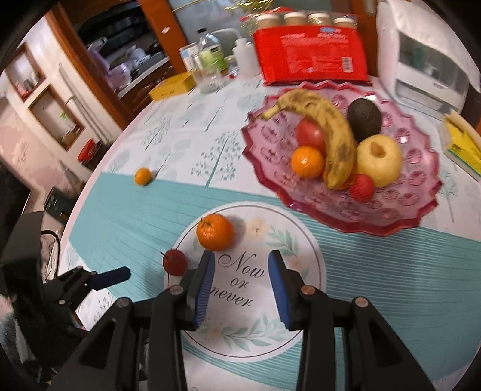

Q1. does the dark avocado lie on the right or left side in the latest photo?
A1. right

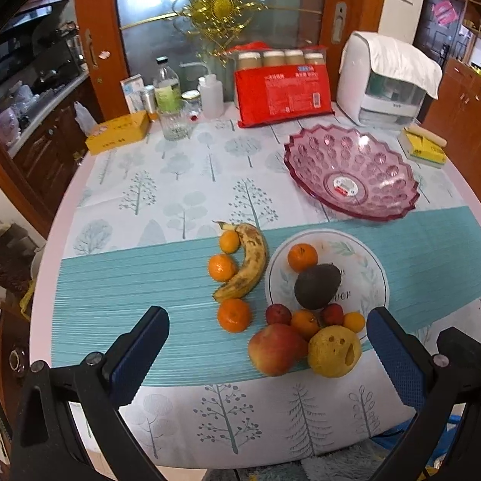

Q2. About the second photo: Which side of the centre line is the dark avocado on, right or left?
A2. right

